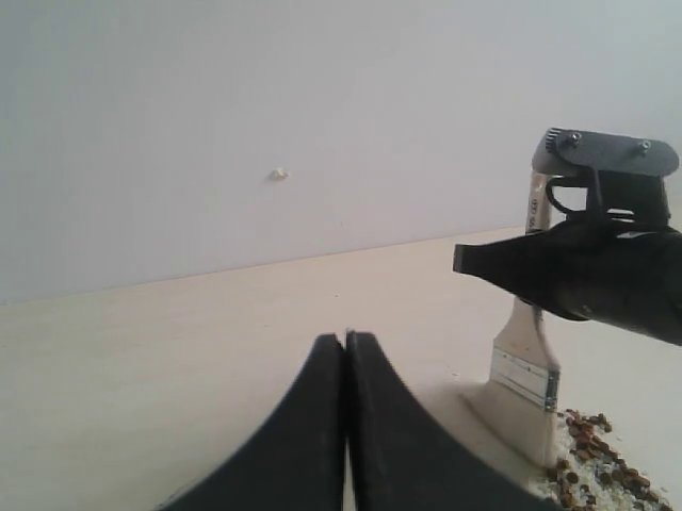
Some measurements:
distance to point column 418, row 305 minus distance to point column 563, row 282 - 318 mm.
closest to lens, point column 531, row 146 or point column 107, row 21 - Point column 107, row 21.
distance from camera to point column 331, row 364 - 99 mm.
